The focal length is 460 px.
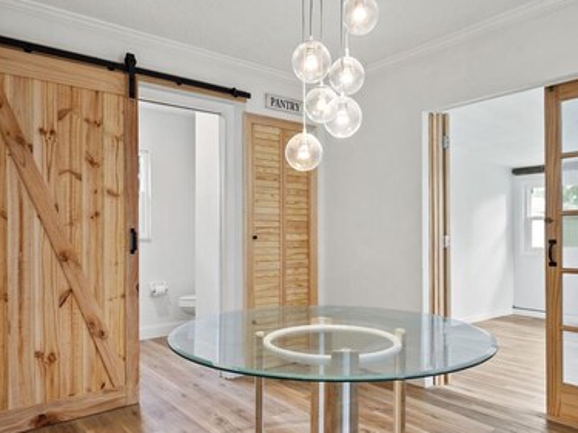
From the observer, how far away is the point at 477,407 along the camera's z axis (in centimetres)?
291

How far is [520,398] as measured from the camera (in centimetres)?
306

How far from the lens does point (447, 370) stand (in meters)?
1.20

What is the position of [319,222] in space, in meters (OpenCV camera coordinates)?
(0.30, 0.07, 4.24)

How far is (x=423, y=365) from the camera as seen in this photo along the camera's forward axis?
1.24 metres

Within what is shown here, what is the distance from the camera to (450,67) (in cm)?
325

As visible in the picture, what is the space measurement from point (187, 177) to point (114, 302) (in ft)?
8.40

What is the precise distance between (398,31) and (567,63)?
1097 millimetres

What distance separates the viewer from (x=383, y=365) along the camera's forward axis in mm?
1264

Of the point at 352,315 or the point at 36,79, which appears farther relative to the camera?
the point at 36,79

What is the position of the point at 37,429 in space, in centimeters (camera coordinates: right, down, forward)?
(-147, 126, 274)

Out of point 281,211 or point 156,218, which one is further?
point 156,218

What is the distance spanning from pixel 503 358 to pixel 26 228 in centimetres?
396

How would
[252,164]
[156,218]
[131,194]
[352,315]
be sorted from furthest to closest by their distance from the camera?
[156,218], [252,164], [131,194], [352,315]

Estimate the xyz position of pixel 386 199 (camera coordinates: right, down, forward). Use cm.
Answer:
(80, -13, 372)

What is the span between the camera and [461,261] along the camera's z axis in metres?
5.81

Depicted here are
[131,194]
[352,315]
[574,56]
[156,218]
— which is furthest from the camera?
[156,218]

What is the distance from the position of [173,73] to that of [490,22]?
2204mm

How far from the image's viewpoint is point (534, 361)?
3.95 m

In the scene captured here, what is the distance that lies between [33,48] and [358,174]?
2470 millimetres

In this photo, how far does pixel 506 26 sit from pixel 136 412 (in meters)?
3.44

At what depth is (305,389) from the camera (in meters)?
3.40

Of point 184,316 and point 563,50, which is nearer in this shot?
point 563,50
